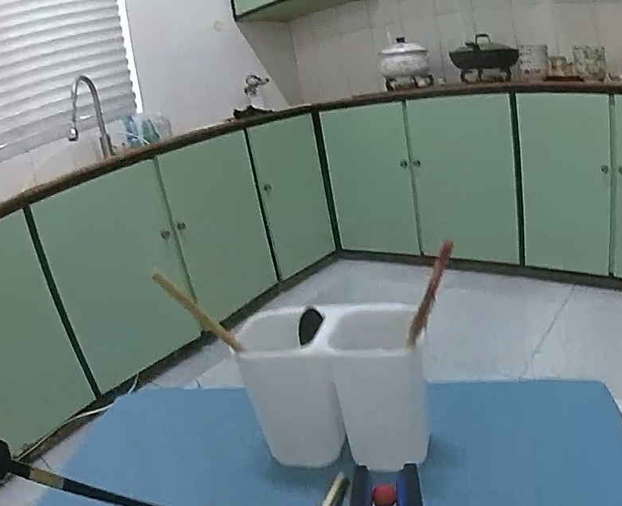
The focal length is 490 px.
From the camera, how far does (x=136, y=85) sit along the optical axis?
2.12 meters

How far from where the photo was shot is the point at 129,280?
1.59m

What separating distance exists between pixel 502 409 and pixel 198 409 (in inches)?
12.96

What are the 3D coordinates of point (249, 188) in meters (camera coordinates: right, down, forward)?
(-0.252, -0.266, 1.989)

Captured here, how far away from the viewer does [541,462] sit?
339mm

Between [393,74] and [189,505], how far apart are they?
2.09 m

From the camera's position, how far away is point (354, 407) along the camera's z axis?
35.8 cm

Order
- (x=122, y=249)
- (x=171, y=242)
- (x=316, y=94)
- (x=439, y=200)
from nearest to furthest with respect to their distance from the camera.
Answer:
(x=122, y=249) < (x=171, y=242) < (x=439, y=200) < (x=316, y=94)

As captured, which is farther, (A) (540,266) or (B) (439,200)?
(B) (439,200)

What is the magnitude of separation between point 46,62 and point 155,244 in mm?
1016

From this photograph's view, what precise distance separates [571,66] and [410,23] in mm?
980

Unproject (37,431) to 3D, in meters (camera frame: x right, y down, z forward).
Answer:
(-0.910, 0.515, 1.340)

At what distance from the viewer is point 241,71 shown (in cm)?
257.6

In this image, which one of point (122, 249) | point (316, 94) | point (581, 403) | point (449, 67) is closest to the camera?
point (581, 403)

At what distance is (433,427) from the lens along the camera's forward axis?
0.41 meters

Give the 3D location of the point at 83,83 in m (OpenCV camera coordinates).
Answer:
(-0.979, -0.759, 1.866)

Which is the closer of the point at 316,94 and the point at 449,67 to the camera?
the point at 449,67

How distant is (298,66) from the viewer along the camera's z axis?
2.89 meters

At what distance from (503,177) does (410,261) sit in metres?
0.63

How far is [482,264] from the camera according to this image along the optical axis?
1.97 meters

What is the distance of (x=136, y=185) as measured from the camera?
159.6 cm

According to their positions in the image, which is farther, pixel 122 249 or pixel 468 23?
pixel 468 23

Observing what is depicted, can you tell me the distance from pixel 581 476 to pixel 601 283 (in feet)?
5.22
